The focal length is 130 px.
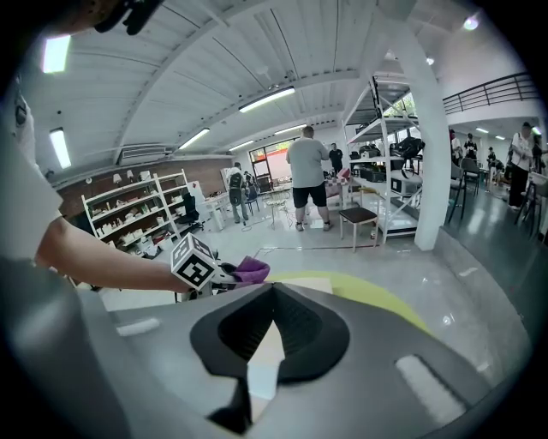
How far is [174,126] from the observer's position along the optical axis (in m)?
2.183

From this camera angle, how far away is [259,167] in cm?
464.8

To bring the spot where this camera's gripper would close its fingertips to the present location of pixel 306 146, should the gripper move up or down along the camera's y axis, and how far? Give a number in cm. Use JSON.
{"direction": "up", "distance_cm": 104.5}

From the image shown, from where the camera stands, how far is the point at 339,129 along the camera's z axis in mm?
4125

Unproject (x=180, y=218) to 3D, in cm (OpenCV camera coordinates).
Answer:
(-285.5, -4.1, 337.5)

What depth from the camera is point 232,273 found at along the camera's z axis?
0.291 meters

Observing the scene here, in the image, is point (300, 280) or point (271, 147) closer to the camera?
point (300, 280)

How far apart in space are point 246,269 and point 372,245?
1673 millimetres

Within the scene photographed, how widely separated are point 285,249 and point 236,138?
14.354 feet

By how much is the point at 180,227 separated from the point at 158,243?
844 millimetres

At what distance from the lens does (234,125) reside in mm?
3257

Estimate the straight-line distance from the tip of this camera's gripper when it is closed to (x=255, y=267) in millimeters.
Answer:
221

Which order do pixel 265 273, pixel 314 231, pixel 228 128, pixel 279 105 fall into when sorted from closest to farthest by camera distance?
pixel 265 273, pixel 314 231, pixel 279 105, pixel 228 128

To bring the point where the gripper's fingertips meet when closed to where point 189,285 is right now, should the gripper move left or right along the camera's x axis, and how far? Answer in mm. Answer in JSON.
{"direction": "left", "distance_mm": 169}

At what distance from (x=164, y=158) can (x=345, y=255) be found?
5.199m

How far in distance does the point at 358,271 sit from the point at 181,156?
5335 mm

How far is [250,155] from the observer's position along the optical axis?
4.583 meters

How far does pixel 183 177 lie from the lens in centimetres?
359.9

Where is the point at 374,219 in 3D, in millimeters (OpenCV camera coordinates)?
(1091, 4, 1223)

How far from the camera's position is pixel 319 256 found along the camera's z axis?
149.4cm

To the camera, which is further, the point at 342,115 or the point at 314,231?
the point at 342,115

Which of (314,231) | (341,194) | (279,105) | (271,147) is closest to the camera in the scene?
(314,231)

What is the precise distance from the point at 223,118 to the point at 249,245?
2941mm

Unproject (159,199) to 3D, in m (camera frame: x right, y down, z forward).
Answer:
(-3.480, -0.608, 3.107)

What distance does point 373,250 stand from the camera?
4.261 ft

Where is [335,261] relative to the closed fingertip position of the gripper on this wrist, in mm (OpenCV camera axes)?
(679, 424, 1239)

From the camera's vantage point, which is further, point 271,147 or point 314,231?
point 271,147
